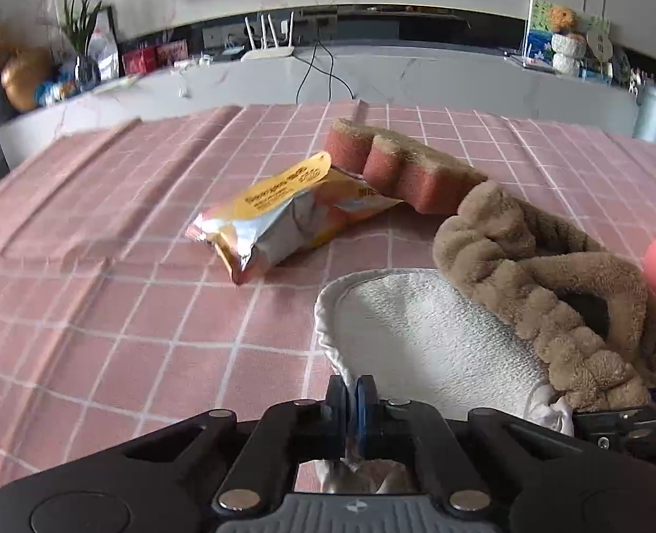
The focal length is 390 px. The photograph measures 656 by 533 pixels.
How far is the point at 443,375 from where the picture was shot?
150 millimetres

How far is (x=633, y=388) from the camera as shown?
0.349 ft

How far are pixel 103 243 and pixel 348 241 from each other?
19.8cm

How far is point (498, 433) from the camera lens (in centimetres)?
7.7

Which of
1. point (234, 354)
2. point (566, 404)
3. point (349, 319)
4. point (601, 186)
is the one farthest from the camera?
point (601, 186)

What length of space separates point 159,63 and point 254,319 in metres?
1.833

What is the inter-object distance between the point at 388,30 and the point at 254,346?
1599 mm

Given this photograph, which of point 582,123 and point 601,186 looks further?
point 582,123

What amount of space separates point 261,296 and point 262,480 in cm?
16.8

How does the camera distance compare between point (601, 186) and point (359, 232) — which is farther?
point (601, 186)

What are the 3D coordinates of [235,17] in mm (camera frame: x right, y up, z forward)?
(-413, 1076, 1413)

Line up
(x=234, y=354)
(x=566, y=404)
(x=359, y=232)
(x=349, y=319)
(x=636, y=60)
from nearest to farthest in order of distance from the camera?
(x=566, y=404) → (x=349, y=319) → (x=234, y=354) → (x=359, y=232) → (x=636, y=60)

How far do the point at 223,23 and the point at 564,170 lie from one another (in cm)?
162.5

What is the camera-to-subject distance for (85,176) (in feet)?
1.320

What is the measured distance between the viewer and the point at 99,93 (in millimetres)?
1408

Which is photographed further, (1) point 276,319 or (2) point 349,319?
(1) point 276,319

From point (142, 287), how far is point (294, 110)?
33.6cm

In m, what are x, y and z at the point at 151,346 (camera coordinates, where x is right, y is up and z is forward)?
(-0.101, -0.044, 0.204)

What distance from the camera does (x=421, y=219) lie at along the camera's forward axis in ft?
0.899

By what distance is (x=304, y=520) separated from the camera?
0.178ft

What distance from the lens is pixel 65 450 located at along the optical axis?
0.502ft

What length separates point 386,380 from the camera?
0.148m

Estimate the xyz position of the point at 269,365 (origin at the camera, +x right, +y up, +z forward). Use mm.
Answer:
(-29, -49, 191)
